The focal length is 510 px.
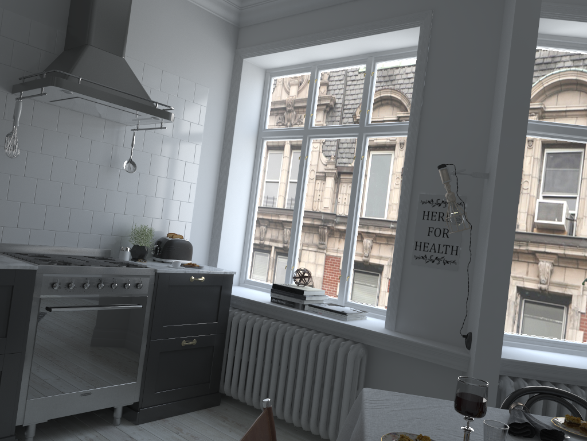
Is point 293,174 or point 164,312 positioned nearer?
point 164,312

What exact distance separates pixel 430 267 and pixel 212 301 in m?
1.62

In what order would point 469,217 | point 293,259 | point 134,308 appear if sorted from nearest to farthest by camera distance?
point 469,217 < point 134,308 < point 293,259

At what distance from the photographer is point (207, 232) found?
14.8 feet

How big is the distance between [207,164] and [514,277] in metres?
2.61

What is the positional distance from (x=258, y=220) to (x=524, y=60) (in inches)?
105

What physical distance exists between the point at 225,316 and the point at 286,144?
1.63 m

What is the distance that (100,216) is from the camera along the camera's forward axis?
372cm

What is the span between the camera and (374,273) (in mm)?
3855

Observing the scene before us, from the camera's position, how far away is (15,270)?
2.72 m

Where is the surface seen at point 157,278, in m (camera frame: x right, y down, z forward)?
(-0.91, 0.39, 3.41)

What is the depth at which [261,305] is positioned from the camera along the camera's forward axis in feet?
12.7

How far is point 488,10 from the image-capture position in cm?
312

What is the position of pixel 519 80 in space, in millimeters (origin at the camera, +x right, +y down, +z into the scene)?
(1207, -750, 2721)

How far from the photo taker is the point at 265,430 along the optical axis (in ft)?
5.27

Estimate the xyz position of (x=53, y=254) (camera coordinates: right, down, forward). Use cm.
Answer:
(-163, 23, 346)

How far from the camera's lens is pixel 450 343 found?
10.1 ft

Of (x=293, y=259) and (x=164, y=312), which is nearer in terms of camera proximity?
(x=164, y=312)

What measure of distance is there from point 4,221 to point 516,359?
3202mm

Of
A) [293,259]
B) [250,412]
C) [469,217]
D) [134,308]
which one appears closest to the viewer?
[469,217]

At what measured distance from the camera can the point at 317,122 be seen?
4.36m

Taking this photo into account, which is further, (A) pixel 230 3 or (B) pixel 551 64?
(A) pixel 230 3

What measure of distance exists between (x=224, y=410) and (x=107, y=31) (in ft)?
9.15
